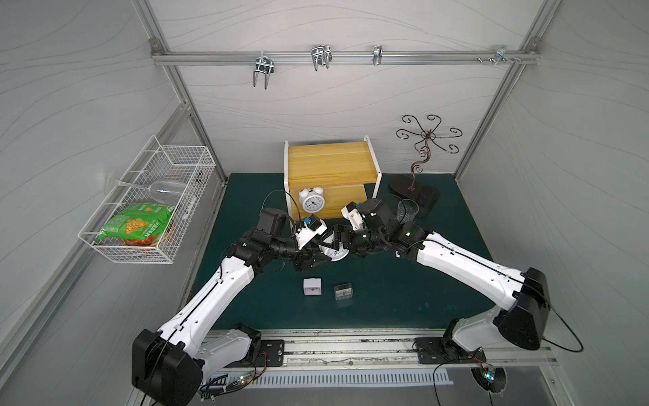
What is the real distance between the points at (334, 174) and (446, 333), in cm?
55.5
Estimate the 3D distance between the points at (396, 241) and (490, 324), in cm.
25.1
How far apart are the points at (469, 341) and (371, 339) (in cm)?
28.3
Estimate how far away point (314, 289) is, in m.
0.843
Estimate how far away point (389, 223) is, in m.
0.573
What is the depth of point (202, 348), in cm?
50.5
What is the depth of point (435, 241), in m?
0.509
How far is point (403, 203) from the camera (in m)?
1.045
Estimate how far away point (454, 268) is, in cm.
48.1
